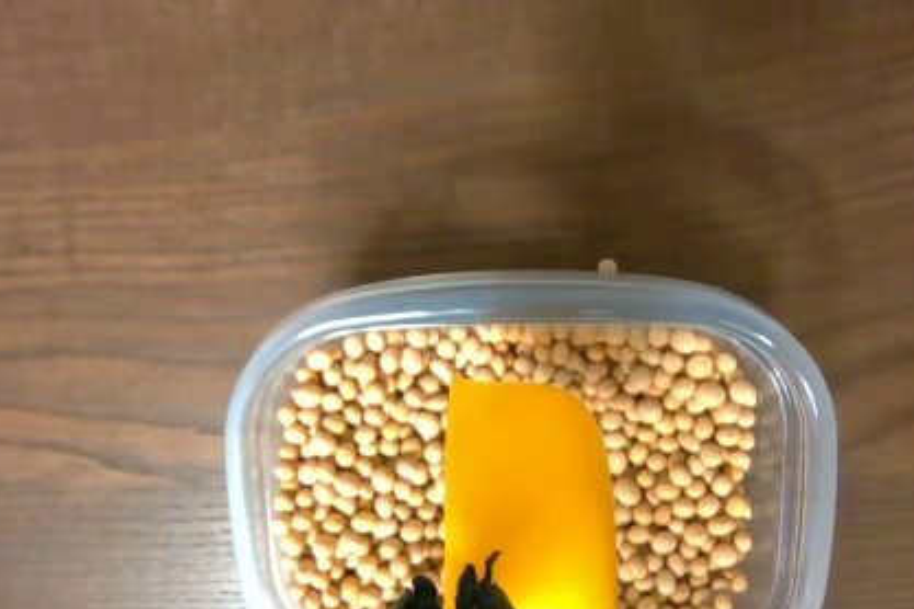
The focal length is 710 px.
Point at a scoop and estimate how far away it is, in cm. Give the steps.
Pixel: (529, 502)
Edge pixels: (446, 536), (612, 536)
Span in pixels = 612 − 446 = 166 px
Actual span ≈ 3.1 cm
Depth = focal length × actual span / span in pixels = 710 × 3.1 / 166 = 13.3 cm
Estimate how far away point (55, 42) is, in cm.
24.9
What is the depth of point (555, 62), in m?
0.23
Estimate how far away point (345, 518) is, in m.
0.21
